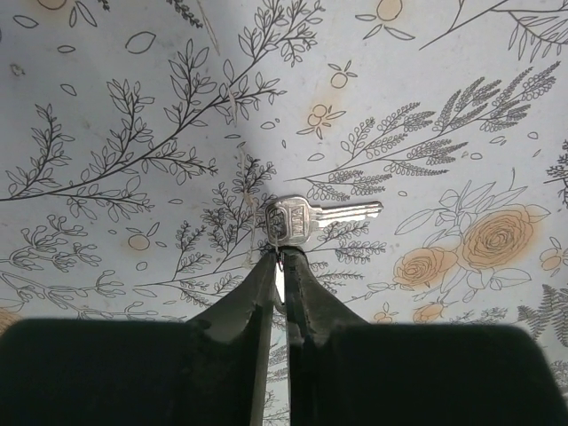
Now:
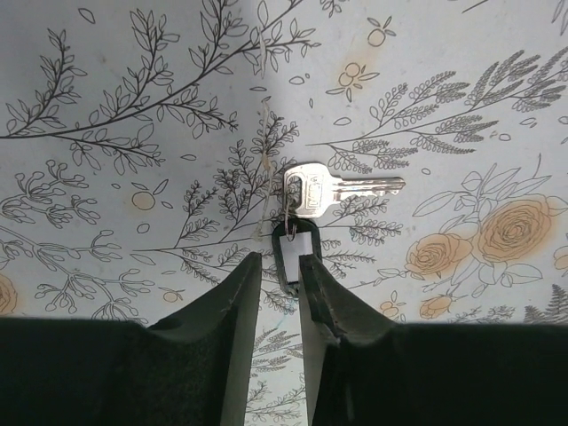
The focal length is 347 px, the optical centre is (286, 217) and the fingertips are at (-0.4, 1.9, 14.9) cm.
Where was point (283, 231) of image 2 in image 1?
[271, 258]
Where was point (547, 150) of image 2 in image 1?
[519, 164]
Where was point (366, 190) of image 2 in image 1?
[346, 216]
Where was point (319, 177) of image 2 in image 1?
[300, 208]
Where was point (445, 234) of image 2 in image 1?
[428, 248]
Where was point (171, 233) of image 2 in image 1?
[168, 268]
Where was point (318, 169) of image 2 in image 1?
[297, 202]
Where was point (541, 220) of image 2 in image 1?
[523, 227]
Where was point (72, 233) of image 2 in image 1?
[77, 276]
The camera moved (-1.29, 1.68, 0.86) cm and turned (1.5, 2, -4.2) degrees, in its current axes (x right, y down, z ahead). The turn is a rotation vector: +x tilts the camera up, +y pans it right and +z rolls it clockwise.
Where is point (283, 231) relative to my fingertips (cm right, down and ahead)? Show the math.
Same point in image 1: (271, 258)
Lens distortion: small
Corrected for the turn = (271, 258) rotated by (-1.5, -2, 4.2) degrees = (255, 266)
Shift in y = 266 - 231 = 35 px
Pixels from centre = 266 - 217 = 49 px
Depth = (focal length * move down - pixels from centre * move ahead) / shift = (347 * 1.68 - 49 * 0.86) / 35 = (582.96 - 42.14) / 35 = 540.82 / 35 = 15.5 cm
Right of the camera = (x - centre x) * depth / focal length = (283 - 286) * 15.5 / 347 = -0.1 cm
Down from the camera = (y - centre y) * depth / focal length = (231 - 217) * 15.5 / 347 = 0.6 cm
From the fingertips = (right, down, depth) - fingertips = (-0.1, 0.6, 15.5) - (-0.4, 1.9, 14.9) = (0.3, -1.3, 0.6) cm
Between the fingers? maybe
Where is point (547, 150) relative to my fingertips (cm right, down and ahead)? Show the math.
Same point in image 1: (519, 164)
Lens distortion: small
Corrected for the turn = (519, 164) rotated by (-1.5, -2, 4.2) degrees = (504, 191)
Shift in x = 504 - 547 = -43 px
Pixels from centre = 504 - 286 = 218 px
Depth = (focal length * move right - pixels from centre * move ahead) / shift = (347 * (-1.29) - 218 * 0.86) / (-43) = (-447.63 - 187.48) / (-43) = -635.11 / (-43) = 14.8 cm
Right of the camera: about 11.3 cm
Down from the camera: about -2.9 cm
From the fingertips = (right, down, depth) - fingertips = (11.3, -2.9, 14.8) - (-0.4, 1.9, 14.9) = (11.7, -4.8, -0.1) cm
Between the fingers? no
